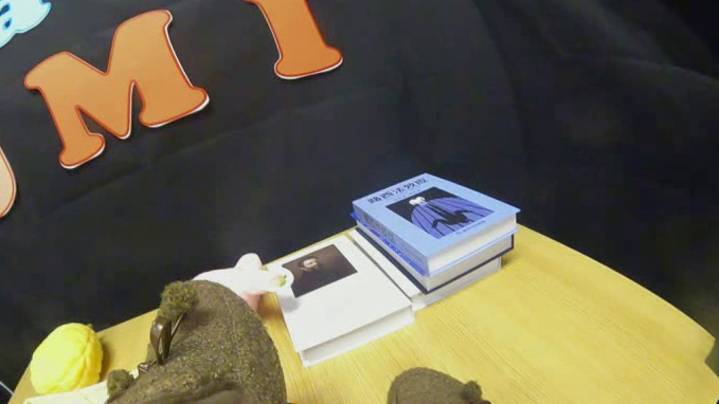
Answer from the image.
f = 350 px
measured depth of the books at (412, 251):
17.7 in
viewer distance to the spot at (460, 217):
19.0 in
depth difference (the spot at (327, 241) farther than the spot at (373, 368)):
11.1 in
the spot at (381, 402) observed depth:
12.5 in
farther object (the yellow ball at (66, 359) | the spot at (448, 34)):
The spot at (448, 34)
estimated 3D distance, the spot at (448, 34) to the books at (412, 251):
27.9 in
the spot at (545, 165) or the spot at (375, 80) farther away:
The spot at (545, 165)
